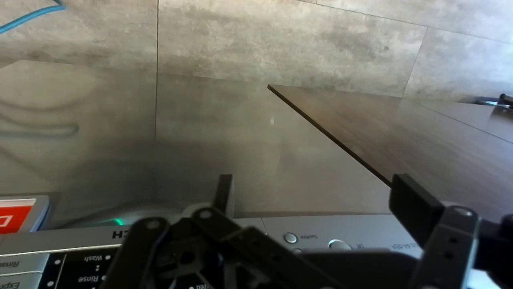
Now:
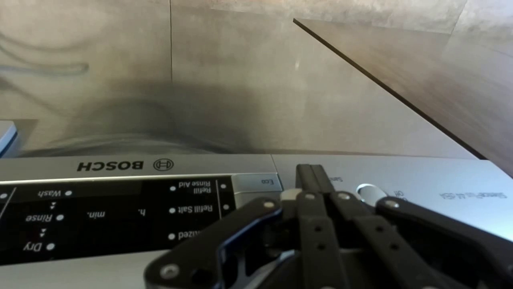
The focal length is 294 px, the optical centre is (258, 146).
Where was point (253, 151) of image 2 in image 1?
[244, 213]
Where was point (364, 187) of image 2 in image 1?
[333, 242]
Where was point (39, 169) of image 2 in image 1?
[81, 238]
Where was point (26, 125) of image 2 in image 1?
[53, 197]
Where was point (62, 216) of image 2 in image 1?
[106, 276]
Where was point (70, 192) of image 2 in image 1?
[109, 256]
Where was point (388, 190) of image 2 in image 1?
[352, 243]
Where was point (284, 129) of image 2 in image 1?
[268, 193]
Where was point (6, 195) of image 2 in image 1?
[60, 261]
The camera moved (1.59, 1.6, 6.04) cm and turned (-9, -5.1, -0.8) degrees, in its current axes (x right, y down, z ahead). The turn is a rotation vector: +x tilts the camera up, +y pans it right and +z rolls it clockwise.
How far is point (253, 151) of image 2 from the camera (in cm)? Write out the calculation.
Same point in image 1: (244, 213)
Lens distortion: small
With the camera's turn undone = (244, 213) rotated by (9, 5.1, 0.8) degrees = (270, 166)
Shift in x = 270 − 253 = 17 px
Pixels from centre = 270 − 258 = 12 px
Depth = (focal length × move right − pixels from centre × move ahead) / shift = (294 × 1.59 − 12 × 6.04) / 17 = (467.46 − 72.48) / 17 = 394.98 / 17 = 23.2 cm
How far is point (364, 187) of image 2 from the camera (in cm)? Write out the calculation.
Same point in image 1: (333, 242)
Lens distortion: small
With the camera's turn undone = (333, 242) rotated by (9, 5.1, 0.8) degrees = (357, 196)
Shift in y = 196 − 187 = 9 px, too small to triangulate
Depth ≈ 19.5 cm
